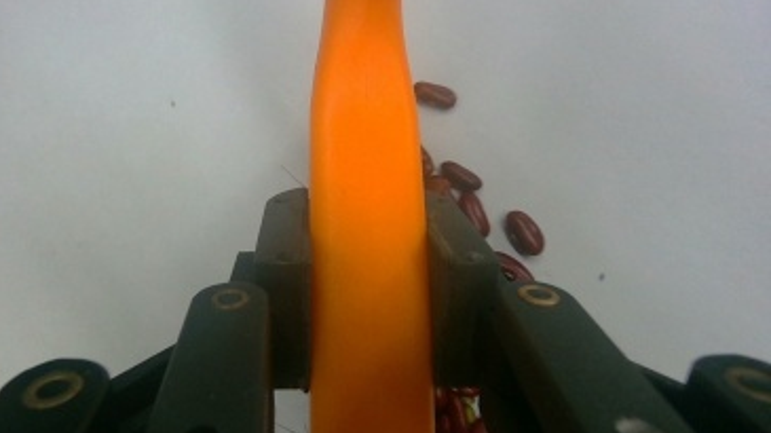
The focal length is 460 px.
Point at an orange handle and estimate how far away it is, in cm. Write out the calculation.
Location: (370, 353)
Edges: (311, 232), (423, 232)
Apparent size = 423 - 311 = 112 px
Physical size ≈ 2.1 cm
Distance = focal length · physical size / apparent size = 460 · 2.1 / 112 = 8.6 cm
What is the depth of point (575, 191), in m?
0.15
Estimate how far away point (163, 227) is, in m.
0.17
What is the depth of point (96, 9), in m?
0.19
